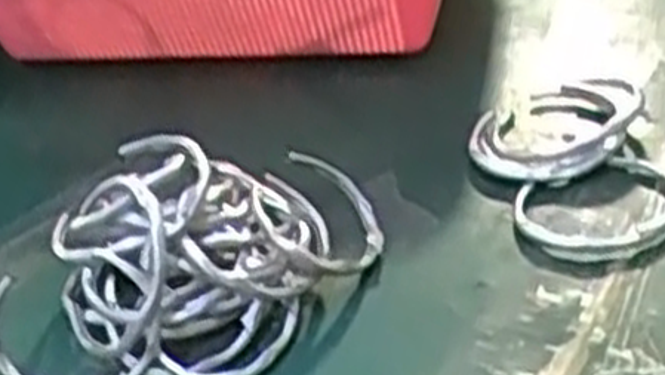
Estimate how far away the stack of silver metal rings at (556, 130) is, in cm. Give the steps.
Edges: (472, 162), (644, 100)
Real size ≈ 8.0 cm
Size in pixels = √((644 − 472)² + (162 − 100)²) = 183 px
Focal length ≈ 1160 px
Depth = focal length × real size / size in pixels = 1160 × 8.0 / 183 = 50.7 cm
